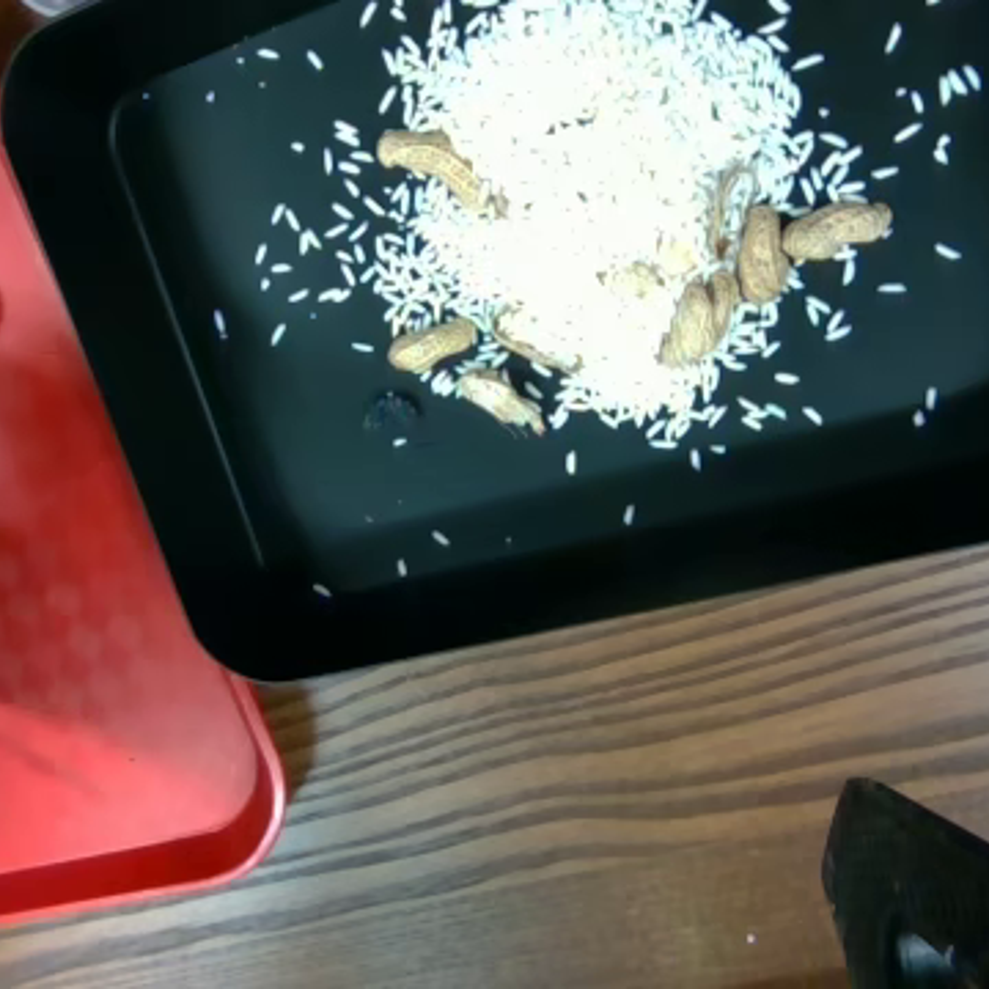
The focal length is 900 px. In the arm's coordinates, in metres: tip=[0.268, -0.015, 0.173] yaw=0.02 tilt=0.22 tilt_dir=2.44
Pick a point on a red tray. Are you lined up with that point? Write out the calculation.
Red tray: pixel (56, 696)
Spot straight below the gripper: (501, 442)
Error right in the image: about -0.158 m
Error up in the image: about -0.103 m
Image right, in the arm's axes = (cos(yaw), sin(yaw)) = (cos(0.02), sin(0.02)) = (1.000, 0.020)
Image up, in the arm's axes = (-sin(yaw), cos(yaw)) = (-0.020, 1.000)
Move = error right * image right + error up * image up = -0.158 * (1.000, 0.020) + (-0.103) * (-0.020, 1.000) = (-0.156, -0.106) m
Target = tip + move = (0.268, -0.015) + (-0.156, -0.106) = (0.112, -0.121) m
Length of the move = sqrt((-0.156)^2 + (-0.106)^2) = 0.189 m
Lined up (within 0.02 m)? 0.189 >= 0.02, so no
